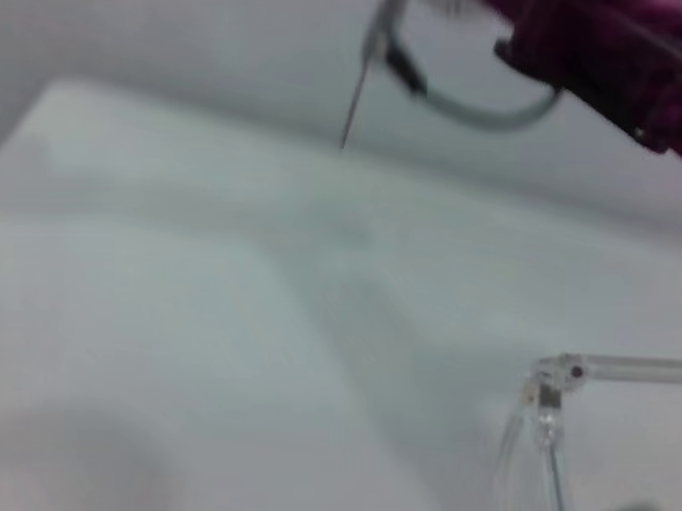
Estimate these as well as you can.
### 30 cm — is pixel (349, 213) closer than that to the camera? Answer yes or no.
No

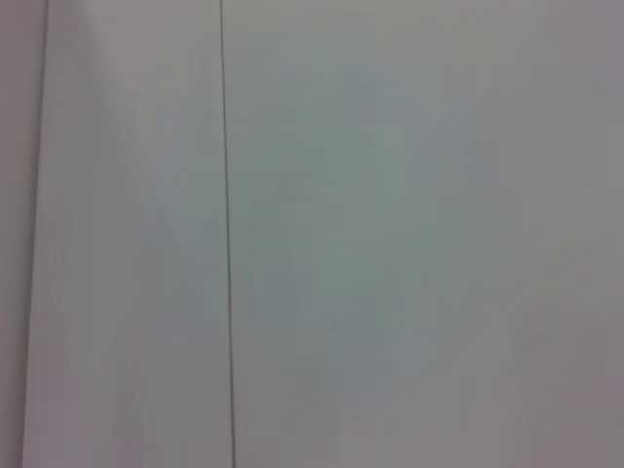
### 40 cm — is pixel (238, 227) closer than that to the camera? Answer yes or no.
No

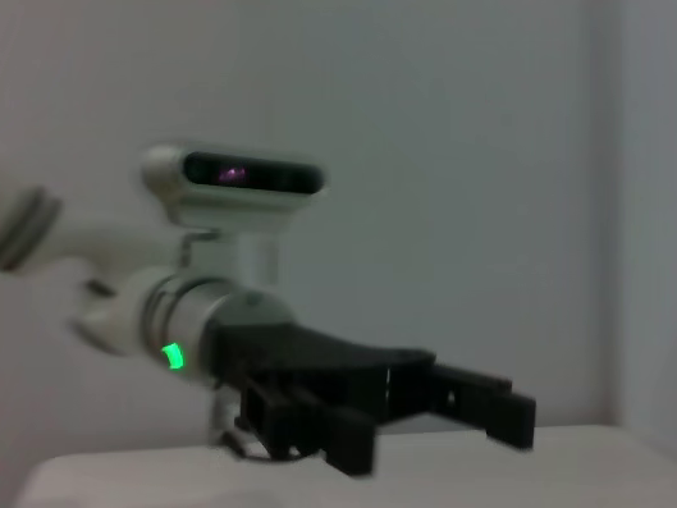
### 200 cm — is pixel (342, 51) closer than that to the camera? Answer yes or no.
Yes

